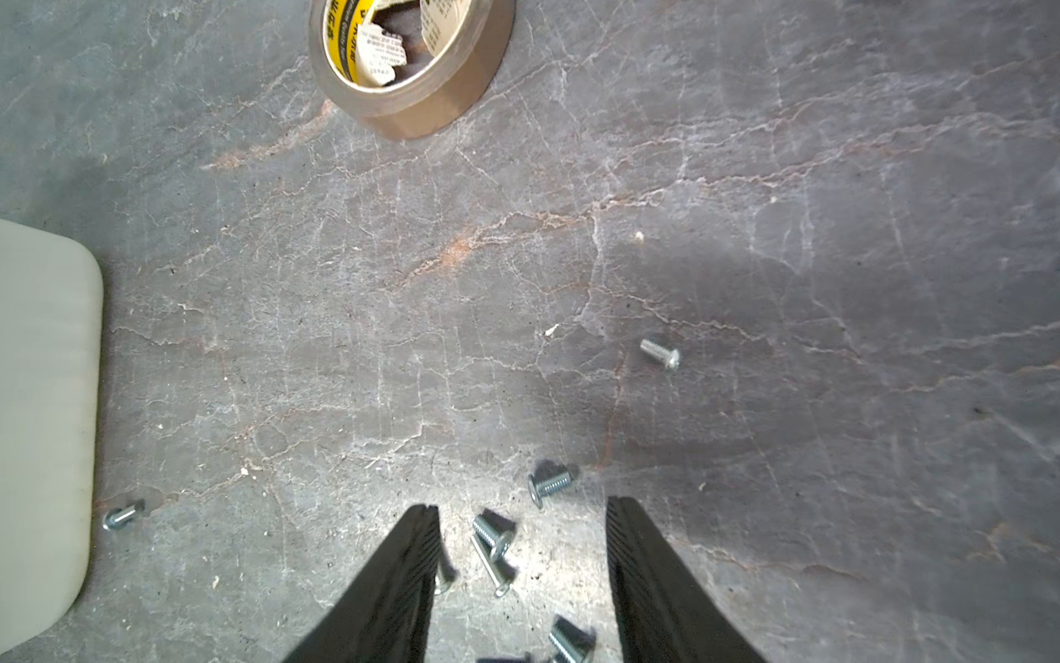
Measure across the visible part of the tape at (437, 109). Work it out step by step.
Actual span ≈ 9.0 cm
Edges: (313, 70), (497, 70)
Apparent span = 497 − 313 = 184 px
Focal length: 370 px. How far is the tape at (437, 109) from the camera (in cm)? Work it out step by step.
Distance = focal length × actual span ÷ apparent span = 370 × 9.0 ÷ 184 = 18.1 cm
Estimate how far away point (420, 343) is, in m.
0.168
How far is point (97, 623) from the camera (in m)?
0.217
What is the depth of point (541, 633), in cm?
13.9
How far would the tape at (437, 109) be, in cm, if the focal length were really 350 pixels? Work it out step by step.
Distance = focal length × actual span ÷ apparent span = 350 × 9.0 ÷ 184 = 17.1 cm
